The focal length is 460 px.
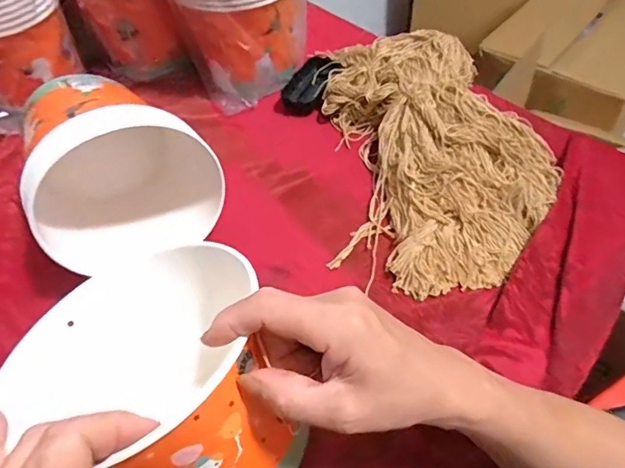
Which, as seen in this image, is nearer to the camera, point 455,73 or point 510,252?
point 510,252

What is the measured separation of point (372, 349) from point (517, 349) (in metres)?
0.24

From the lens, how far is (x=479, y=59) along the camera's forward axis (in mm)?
1474

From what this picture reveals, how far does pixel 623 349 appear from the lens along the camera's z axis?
2.856ft

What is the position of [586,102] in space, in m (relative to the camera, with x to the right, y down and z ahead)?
(0.790, -0.378, 1.268)

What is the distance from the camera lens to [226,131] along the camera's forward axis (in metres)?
0.63

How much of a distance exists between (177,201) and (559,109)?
1.27 metres

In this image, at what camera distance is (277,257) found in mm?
499

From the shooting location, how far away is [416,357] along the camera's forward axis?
24.4 centimetres

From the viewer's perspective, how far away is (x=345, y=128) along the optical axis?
62.6 cm

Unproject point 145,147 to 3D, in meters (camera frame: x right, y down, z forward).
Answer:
(-0.188, -0.098, 0.550)

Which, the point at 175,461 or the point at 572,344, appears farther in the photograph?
the point at 572,344

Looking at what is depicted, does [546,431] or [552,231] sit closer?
[546,431]

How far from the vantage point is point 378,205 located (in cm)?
53.4

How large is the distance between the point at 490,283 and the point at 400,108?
244 mm

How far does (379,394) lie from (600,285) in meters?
0.32

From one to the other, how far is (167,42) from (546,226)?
0.56m

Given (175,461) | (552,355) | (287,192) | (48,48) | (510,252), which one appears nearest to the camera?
(175,461)

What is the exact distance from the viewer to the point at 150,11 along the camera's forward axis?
0.64 meters

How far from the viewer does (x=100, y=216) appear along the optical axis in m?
0.54

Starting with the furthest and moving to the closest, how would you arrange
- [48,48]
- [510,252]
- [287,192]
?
[48,48]
[287,192]
[510,252]

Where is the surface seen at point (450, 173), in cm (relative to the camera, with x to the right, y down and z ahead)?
(14.8, -6.5, 48.3)

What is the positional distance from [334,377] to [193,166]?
395 mm
